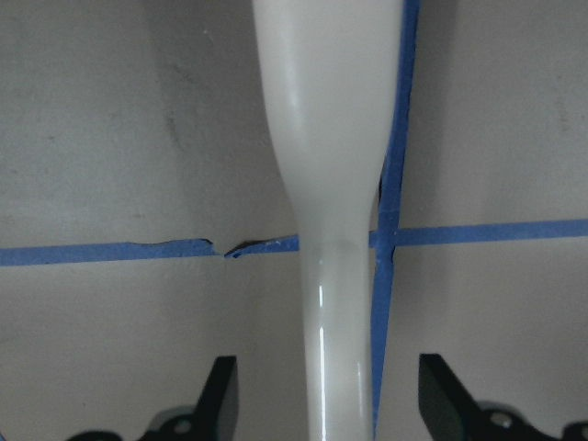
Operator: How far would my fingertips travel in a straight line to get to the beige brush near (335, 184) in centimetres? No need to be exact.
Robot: 8cm
